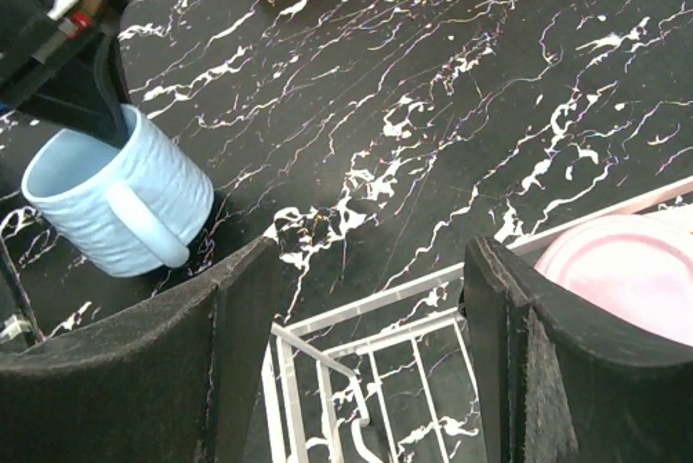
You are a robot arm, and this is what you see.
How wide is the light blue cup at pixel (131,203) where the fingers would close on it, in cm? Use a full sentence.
A gripper closing on the light blue cup at pixel (131,203) needs an opening of about 9.3 cm.

